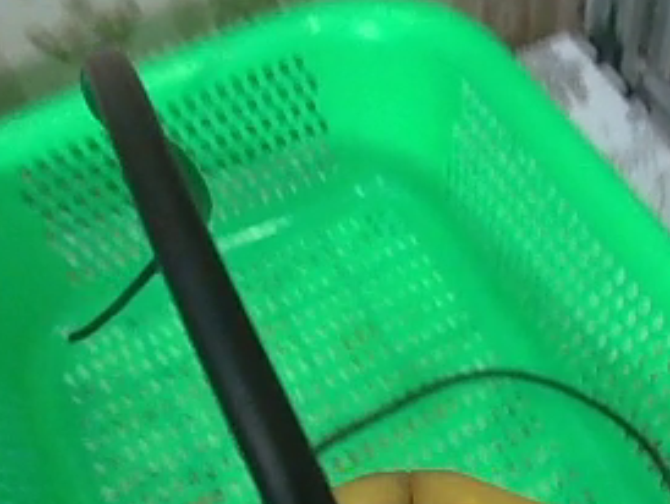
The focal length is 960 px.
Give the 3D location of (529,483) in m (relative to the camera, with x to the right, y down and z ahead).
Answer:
(0.076, 0.090, 0.378)

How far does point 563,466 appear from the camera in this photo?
1.246 feet

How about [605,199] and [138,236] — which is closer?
[605,199]

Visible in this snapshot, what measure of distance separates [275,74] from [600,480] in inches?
8.43

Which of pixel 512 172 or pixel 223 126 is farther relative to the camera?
pixel 223 126

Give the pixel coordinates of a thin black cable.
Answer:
(534, 378)

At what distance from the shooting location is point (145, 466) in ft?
1.32

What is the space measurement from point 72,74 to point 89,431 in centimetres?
15.7

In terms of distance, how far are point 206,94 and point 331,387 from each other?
136 millimetres

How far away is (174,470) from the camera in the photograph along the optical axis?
0.40 metres

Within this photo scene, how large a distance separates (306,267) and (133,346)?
3.31 inches

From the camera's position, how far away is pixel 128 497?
15.60 inches

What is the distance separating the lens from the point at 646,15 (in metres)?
0.52

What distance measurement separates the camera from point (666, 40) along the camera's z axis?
0.53 meters

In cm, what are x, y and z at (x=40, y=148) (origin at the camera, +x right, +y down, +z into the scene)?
(-11.9, -4.3, 39.2)

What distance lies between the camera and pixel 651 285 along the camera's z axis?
32.5cm

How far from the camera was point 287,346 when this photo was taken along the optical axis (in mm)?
425

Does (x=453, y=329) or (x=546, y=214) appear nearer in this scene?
(x=546, y=214)
